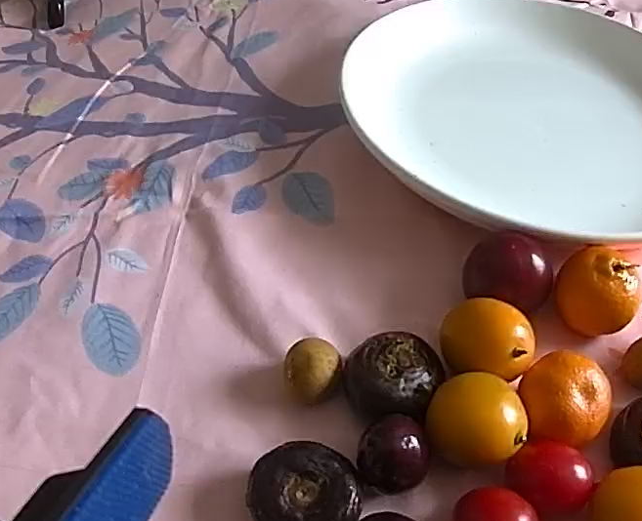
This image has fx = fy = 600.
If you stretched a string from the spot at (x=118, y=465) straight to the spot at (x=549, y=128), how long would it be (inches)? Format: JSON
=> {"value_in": 12.8}
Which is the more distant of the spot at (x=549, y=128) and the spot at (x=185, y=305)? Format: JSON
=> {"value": "spot at (x=549, y=128)"}
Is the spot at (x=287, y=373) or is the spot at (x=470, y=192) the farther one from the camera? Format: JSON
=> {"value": "spot at (x=470, y=192)"}
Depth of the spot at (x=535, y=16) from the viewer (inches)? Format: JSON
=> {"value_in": 16.0}
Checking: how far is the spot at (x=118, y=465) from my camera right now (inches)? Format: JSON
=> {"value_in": 3.8}
